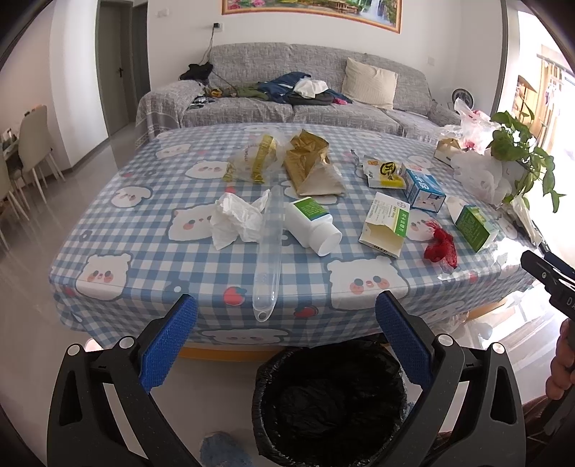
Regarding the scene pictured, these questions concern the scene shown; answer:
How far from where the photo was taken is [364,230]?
28.6 cm

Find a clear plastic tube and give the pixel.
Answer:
(268, 252)

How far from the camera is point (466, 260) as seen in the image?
263 mm

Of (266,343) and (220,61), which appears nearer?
(266,343)

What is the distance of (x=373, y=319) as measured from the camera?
0.877 feet

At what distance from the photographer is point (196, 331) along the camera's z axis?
263 millimetres

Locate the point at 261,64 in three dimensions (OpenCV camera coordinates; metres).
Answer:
(-0.178, -1.290, 1.292)

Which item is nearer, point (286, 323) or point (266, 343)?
point (286, 323)

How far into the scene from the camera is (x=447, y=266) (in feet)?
0.84

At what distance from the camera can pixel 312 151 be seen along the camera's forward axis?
369mm

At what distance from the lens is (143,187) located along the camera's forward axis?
360 mm

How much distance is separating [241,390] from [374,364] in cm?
37.9

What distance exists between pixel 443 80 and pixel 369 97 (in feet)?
3.68

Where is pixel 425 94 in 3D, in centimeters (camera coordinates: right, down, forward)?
(127.1, -128.3, 140.0)

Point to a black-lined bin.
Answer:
(331,402)

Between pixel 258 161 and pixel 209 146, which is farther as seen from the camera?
pixel 209 146

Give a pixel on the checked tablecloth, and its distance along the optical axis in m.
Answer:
(137, 248), 0.254 m

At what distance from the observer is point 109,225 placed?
0.28 meters

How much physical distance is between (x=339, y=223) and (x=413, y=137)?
1222mm

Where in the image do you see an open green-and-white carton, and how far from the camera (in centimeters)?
(386, 225), 27.4 centimeters

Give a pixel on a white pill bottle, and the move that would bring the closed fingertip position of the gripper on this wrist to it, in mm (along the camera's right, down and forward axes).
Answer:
(313, 225), offset (31, -47, 112)

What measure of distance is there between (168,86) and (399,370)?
1648 mm

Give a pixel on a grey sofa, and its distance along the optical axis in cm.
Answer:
(287,109), 105.5 cm
